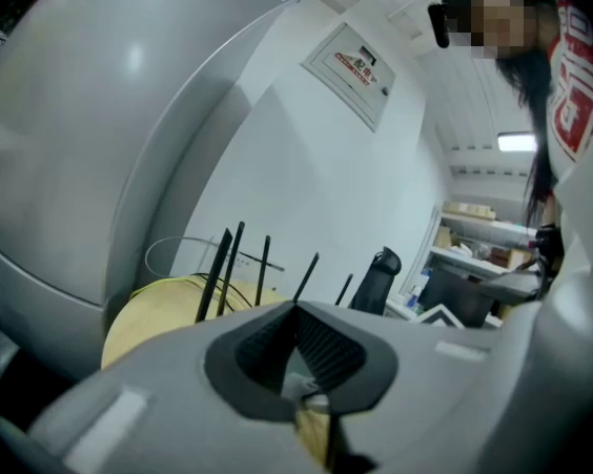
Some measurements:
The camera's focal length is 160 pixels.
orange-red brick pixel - no orange-red brick in view
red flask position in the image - not visible
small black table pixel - not in view
